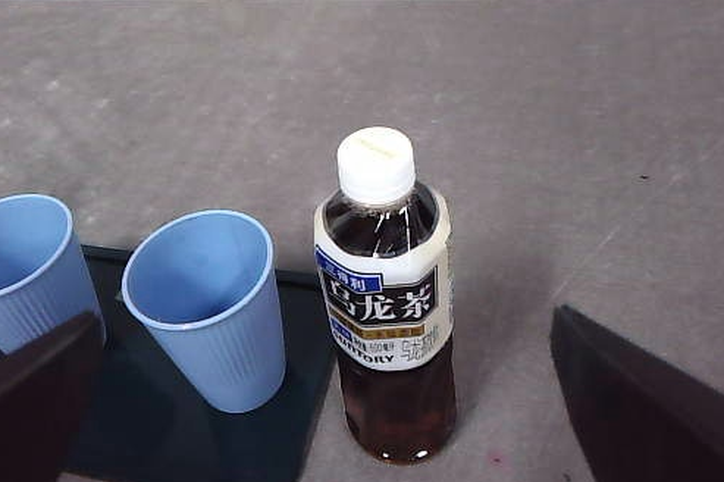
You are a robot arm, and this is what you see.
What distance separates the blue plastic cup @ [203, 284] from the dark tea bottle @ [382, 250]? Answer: 0.178 m
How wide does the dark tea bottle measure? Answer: 0.056 m
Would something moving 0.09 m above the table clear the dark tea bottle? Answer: no
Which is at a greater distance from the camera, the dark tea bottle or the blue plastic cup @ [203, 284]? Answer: the blue plastic cup
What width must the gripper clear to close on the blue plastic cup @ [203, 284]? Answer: 0.073 m
